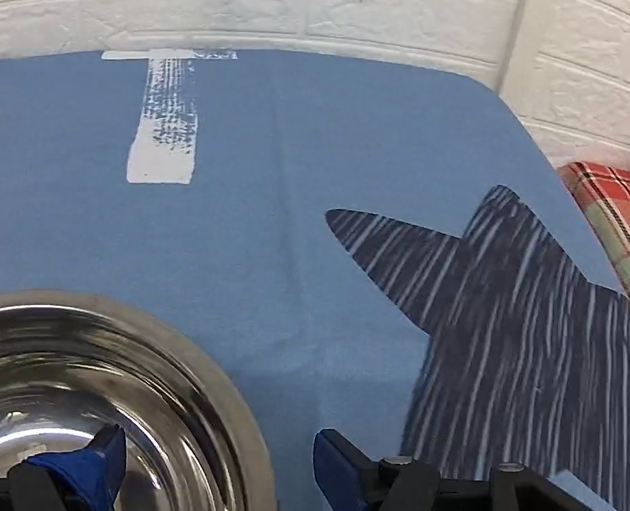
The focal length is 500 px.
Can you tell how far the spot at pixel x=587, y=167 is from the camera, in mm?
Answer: In camera coordinates, the spot at pixel x=587, y=167 has a depth of 540mm.
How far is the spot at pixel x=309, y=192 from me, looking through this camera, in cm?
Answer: The spot at pixel x=309, y=192 appears at a camera distance of 28.6cm.
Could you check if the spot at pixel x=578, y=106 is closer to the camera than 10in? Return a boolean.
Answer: false
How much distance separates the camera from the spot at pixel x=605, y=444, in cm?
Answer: The distance between the lens and the spot at pixel x=605, y=444 is 19.5cm.
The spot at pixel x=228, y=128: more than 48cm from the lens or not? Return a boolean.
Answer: false
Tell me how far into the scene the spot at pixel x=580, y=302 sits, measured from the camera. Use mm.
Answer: The range from the camera to the spot at pixel x=580, y=302 is 258mm.
